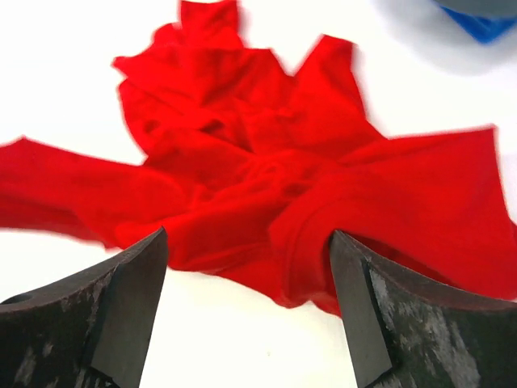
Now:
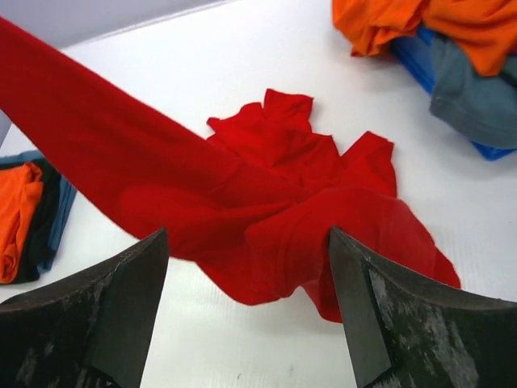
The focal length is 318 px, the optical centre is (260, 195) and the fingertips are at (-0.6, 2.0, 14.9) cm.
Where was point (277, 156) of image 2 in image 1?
[205, 90]
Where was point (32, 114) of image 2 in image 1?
out of view
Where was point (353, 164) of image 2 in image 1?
[305, 82]
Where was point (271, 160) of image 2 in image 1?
[198, 96]
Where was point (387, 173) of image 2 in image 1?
[349, 85]
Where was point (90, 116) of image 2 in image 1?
out of view
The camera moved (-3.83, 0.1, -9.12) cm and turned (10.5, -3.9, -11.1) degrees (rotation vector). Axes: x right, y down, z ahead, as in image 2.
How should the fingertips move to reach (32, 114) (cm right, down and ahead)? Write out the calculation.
In image 1: out of view, so can't triangulate
Estimated depth ≈ 17.1 cm
Right of the camera = (x − centre x) × depth ÷ focal length = (32 − 260) × 17.1 ÷ 318 = -12.3 cm
Down from the camera = (y − centre y) × depth ÷ focal length = (114 − 195) × 17.1 ÷ 318 = -4.4 cm
From the fingertips = (right, down, depth) − fingertips = (-12.3, -4.4, 17.1) − (-0.6, 2.0, 14.9) = (-11.7, -6.4, 2.2) cm
Between the fingers? no
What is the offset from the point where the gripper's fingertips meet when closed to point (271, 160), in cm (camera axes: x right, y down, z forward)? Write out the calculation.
In image 1: (198, 96)
Lens distortion: small
Without the rotation = (198, 96) rotated by (-10.5, 3.9, 11.1) degrees = (236, 150)
Disparity in x = 236 − 271 = -35 px
Pixels from centre = 236 − 260 = -24 px
Depth = (focal length × move right − pixels from centre × move ahead) ÷ disparity = (318 × (-3.83) − (-24) × (-9.12)) ÷ (-35) = (-1217.94 − 218.88) ÷ (-35) = -1436.82 ÷ (-35) = 41.1 cm
Right of the camera = (x − centre x) × depth ÷ focal length = (271 − 260) × 41.1 ÷ 318 = 1.4 cm
Down from the camera = (y − centre y) × depth ÷ focal length = (160 − 195) × 41.1 ÷ 318 = -4.5 cm
From the fingertips = (right, down, depth) − fingertips = (1.4, -4.5, 41.1) − (-0.6, 2.0, 14.9) = (2.0, -6.5, 26.2) cm
Between the fingers? no
